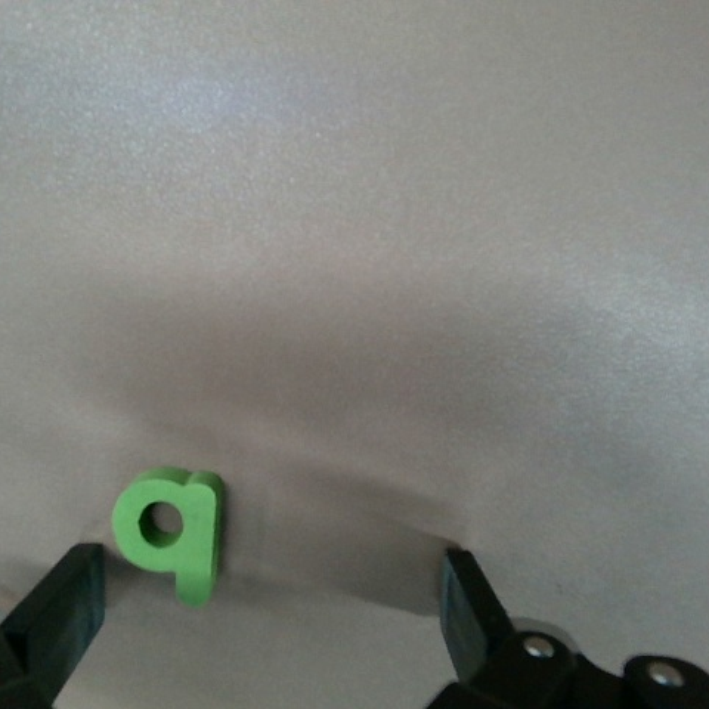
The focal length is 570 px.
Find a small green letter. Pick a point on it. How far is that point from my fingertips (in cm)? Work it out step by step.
Where the fingertips would meet: pixel (274, 577), depth ≈ 16.4 cm
Small green letter: pixel (185, 553), depth ≈ 13.6 cm
Ahead = object depth - fingertip depth = 13.6 - 16.4 = -2.8 cm
Right of the fingertips ≈ -1.9 cm
Down from the fingertips ≈ -1.6 cm
Total distance = sqrt(ahead^2 + right^2 + down^2) = sqrt((-2.8)^2 + (-1.9)^2 + (-1.6)^2) = 3.7 cm
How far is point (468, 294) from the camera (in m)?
0.13
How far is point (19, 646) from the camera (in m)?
0.11
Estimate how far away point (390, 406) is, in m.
0.14
